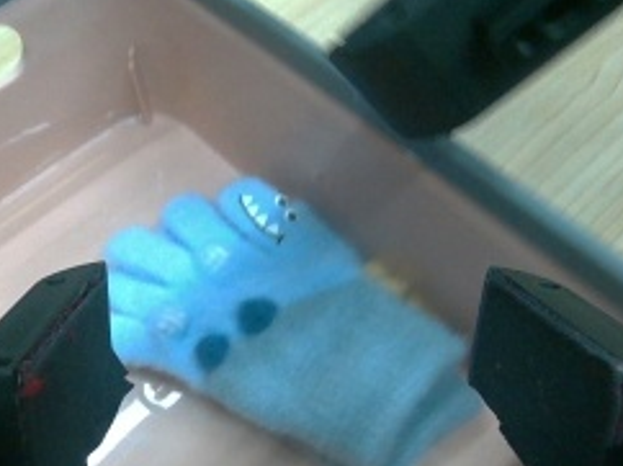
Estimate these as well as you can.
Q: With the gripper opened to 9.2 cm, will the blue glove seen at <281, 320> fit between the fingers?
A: yes
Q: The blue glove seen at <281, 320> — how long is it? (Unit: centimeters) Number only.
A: 13.8
